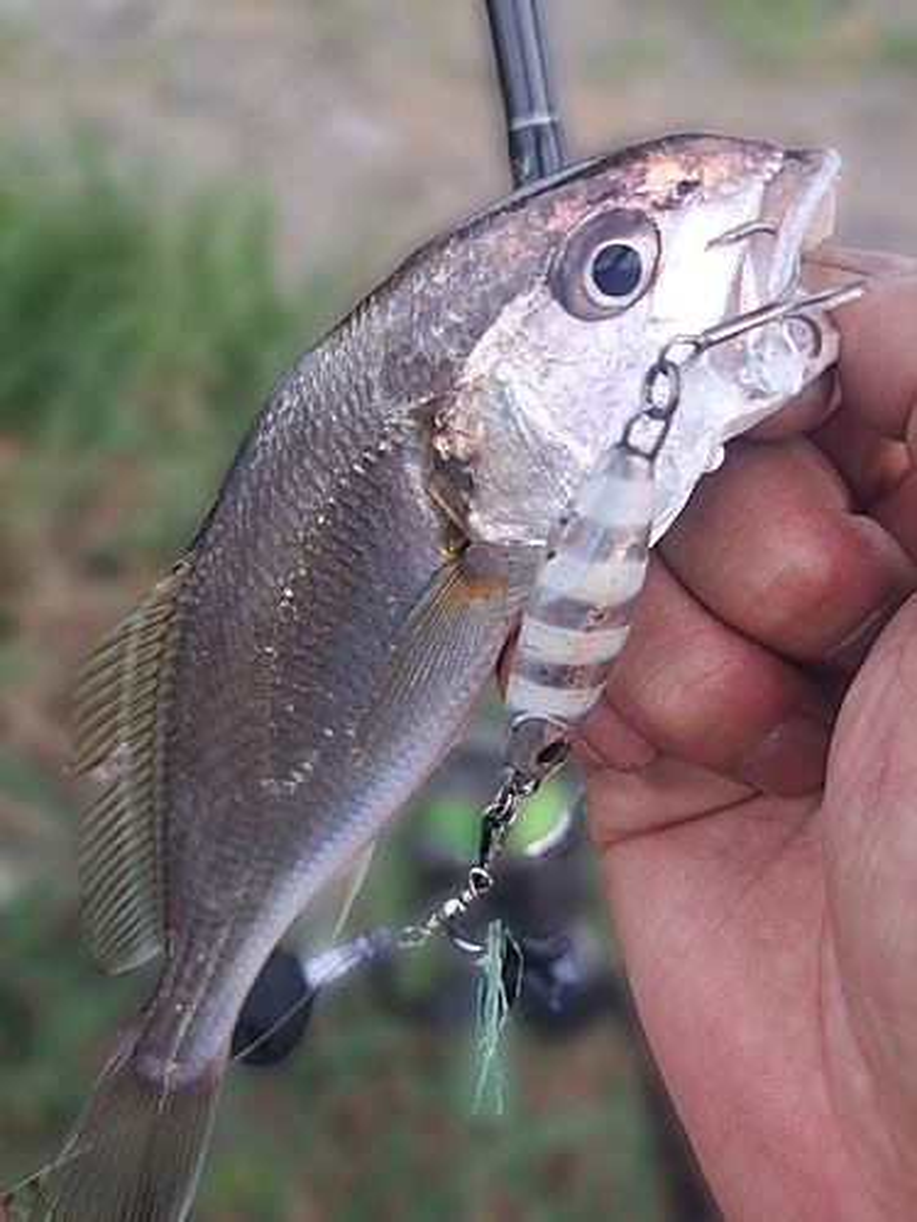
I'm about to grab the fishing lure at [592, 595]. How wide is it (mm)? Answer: About 11 mm across.
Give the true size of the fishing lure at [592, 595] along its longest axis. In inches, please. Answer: Maybe 3.3 in.
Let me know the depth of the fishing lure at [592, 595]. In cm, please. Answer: About 16.6 cm from the camera.
